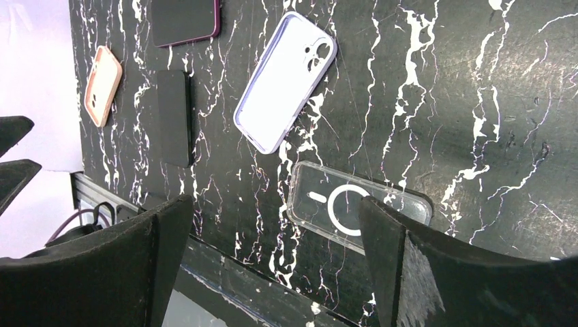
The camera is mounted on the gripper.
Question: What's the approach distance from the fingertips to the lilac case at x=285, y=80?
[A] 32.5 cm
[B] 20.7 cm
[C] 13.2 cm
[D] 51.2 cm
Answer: B

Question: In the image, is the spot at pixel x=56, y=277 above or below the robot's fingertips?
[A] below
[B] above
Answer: A

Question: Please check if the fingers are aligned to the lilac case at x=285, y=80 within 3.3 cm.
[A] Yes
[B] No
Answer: B

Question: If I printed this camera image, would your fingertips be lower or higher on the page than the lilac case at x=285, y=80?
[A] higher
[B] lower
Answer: B

